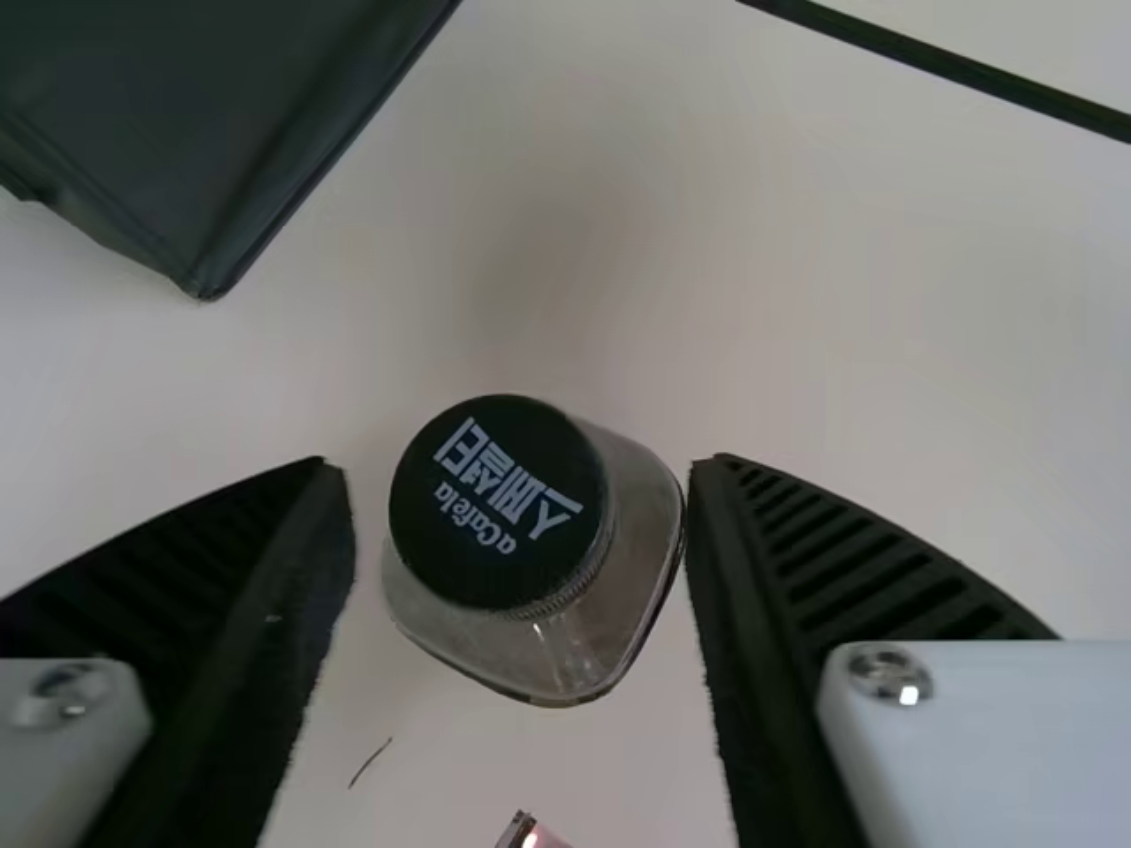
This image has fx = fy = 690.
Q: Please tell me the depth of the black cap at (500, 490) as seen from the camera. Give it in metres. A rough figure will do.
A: Close to 0.12 m.
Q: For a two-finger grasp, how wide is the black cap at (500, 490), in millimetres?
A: 37 mm, roughly.
